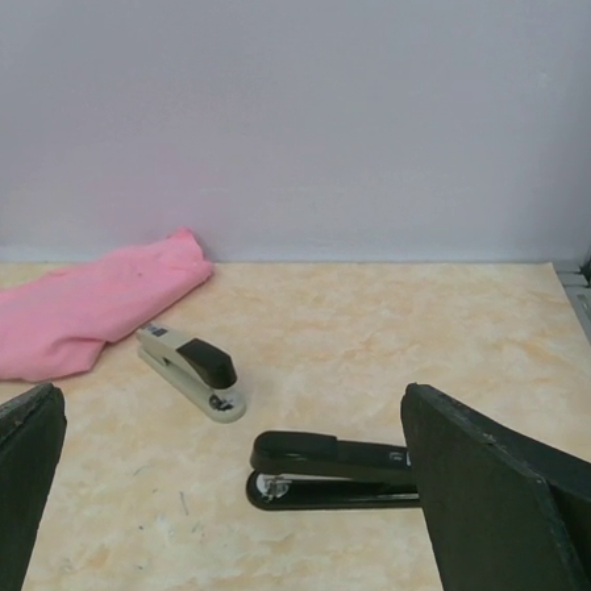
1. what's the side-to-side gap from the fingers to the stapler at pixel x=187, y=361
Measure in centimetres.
left: 5.6
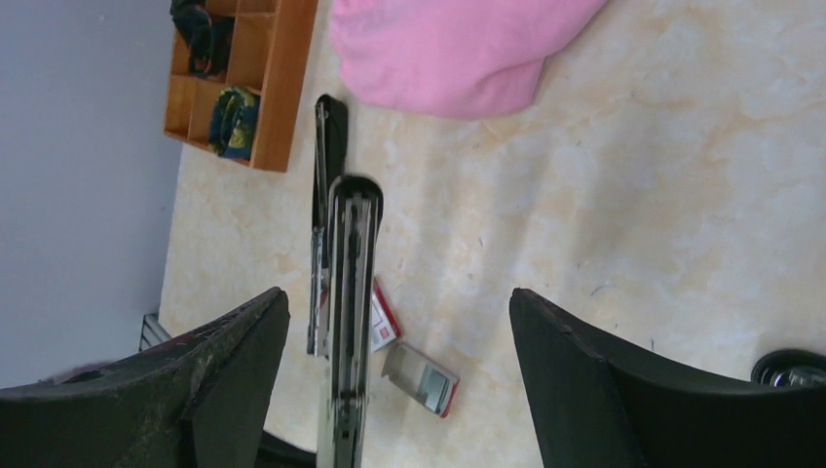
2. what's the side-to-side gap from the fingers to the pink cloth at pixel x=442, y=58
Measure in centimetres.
right: 2.8
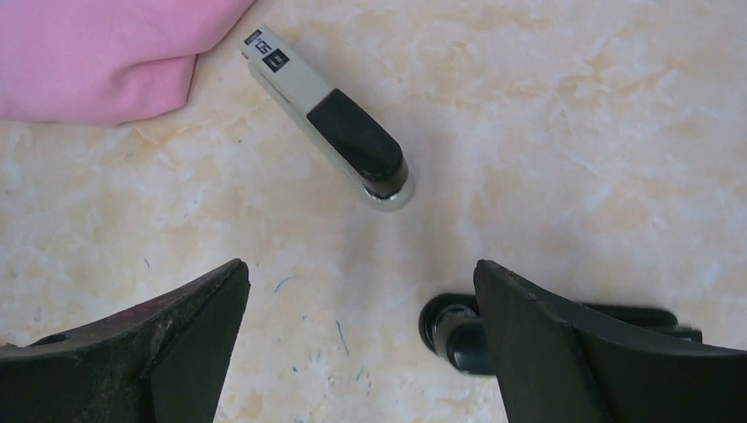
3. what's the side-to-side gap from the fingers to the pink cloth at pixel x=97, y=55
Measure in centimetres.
left: 17.8
